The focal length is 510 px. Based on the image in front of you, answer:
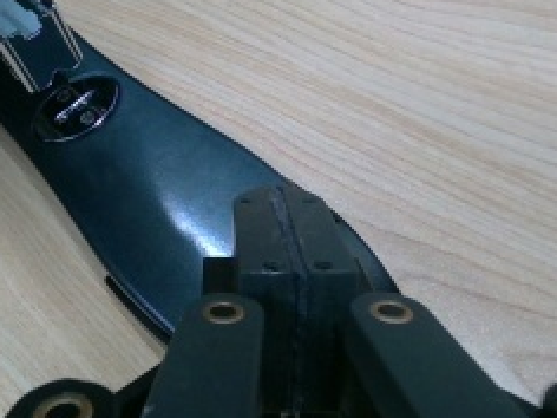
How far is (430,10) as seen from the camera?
174 millimetres

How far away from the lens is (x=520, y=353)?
0.114 meters

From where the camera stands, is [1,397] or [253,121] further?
[253,121]

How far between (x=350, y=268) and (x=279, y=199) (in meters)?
0.024

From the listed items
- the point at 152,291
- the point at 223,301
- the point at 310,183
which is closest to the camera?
the point at 223,301

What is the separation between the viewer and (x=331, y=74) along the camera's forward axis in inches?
6.44

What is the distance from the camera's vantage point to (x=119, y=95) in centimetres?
14.7

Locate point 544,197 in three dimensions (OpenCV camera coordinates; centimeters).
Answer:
(6.6, -0.3, 13.4)

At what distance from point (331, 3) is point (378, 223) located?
3.57 inches

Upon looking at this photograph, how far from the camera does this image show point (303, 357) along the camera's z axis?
7.7cm

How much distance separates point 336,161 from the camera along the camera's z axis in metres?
0.146

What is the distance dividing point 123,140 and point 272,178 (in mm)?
48

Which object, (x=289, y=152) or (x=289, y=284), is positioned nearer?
(x=289, y=284)

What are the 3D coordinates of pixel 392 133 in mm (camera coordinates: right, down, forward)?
(32, -22, 149)

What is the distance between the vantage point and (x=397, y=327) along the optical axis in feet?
0.221

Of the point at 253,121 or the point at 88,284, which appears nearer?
the point at 88,284

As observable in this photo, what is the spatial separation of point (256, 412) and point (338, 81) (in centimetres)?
12.6

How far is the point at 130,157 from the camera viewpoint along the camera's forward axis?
0.136 metres

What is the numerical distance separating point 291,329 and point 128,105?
96 mm

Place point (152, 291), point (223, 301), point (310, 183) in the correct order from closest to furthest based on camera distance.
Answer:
1. point (223, 301)
2. point (152, 291)
3. point (310, 183)

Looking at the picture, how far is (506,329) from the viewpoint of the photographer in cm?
11.7

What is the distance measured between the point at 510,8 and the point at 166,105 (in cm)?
11.5

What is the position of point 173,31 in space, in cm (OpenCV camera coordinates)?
(-3.9, -6.5, 18.4)
